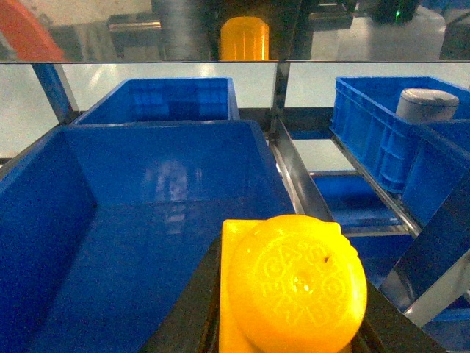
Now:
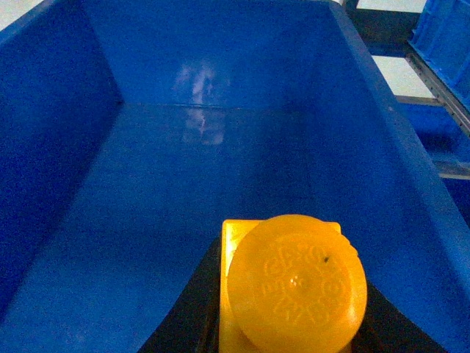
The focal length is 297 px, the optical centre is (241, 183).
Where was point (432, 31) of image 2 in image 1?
[343, 120]
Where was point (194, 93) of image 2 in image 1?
[158, 192]
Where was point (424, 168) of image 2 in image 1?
hidden
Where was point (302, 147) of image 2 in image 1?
hidden
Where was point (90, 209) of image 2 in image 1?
[73, 303]
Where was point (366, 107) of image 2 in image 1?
[273, 201]
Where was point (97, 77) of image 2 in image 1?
[76, 190]
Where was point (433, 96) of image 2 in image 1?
[354, 168]
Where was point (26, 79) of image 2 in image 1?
[24, 204]
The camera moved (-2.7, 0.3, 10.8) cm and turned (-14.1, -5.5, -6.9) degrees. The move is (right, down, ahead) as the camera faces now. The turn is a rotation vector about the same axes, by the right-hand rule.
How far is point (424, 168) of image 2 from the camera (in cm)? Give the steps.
In image 1: hidden, so can't triangulate
Depth by eye ≈ 17.9 cm
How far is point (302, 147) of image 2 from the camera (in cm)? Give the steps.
In image 1: hidden, so can't triangulate
Depth by eye ≈ 43.8 cm
